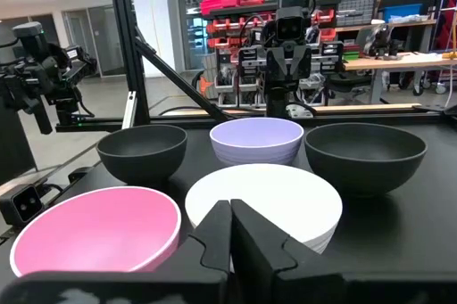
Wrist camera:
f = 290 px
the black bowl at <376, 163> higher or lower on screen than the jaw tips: higher
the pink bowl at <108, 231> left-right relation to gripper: left
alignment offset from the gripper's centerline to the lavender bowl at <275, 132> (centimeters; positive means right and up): 12, -7
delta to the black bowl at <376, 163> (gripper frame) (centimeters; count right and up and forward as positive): 19, -6, 21
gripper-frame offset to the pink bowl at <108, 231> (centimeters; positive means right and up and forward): -12, -14, 19
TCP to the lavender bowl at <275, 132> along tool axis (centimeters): 40
